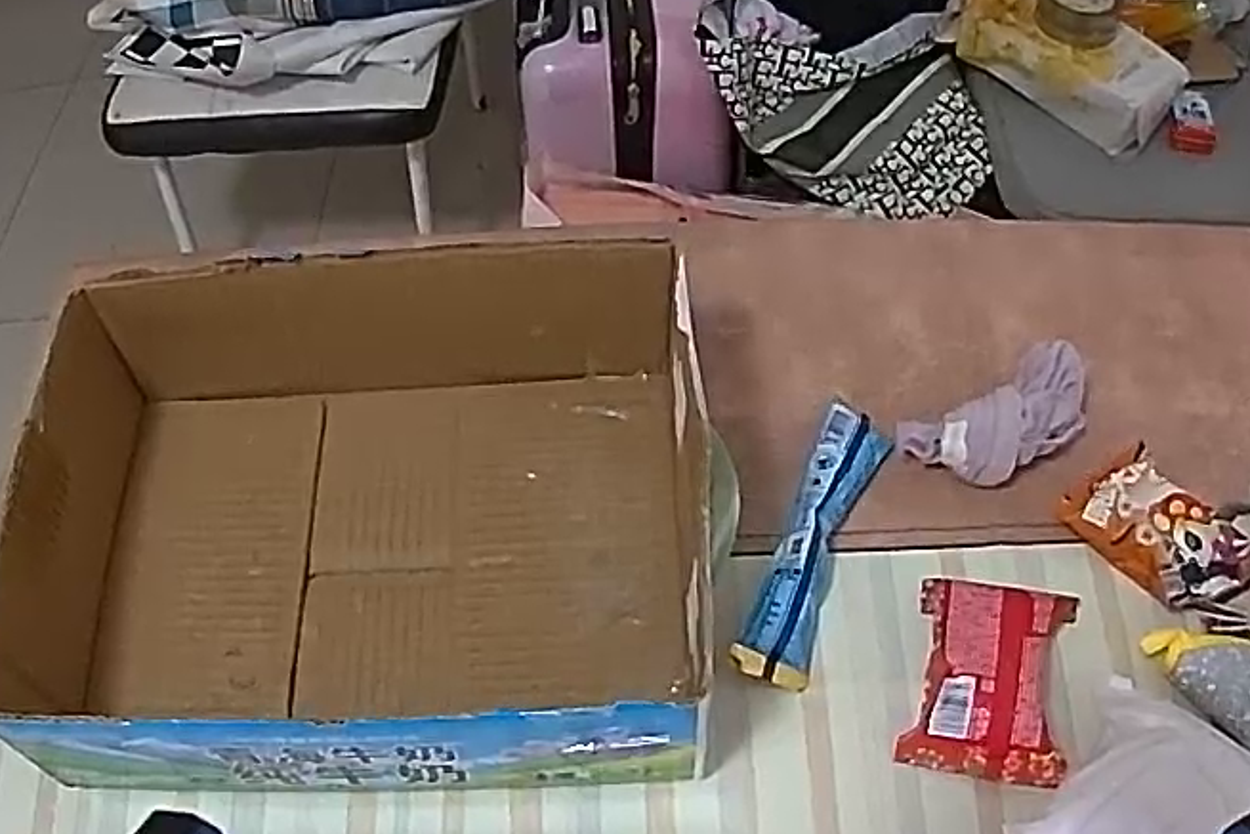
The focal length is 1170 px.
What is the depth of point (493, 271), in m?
0.596
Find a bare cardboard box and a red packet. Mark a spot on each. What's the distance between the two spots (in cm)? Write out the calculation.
Bare cardboard box: pixel (325, 516), depth ≈ 61.5 cm
Red packet: pixel (981, 724), depth ≈ 54.3 cm
Gap across the image ≈ 35.5 cm
Depth gap = 61.5 - 54.3 = 7.2 cm
Distance = √(gap across the image² + depth gap²) = √(35.5² + 7.2²) = 36.2 cm
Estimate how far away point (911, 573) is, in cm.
61.8
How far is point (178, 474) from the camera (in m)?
0.623
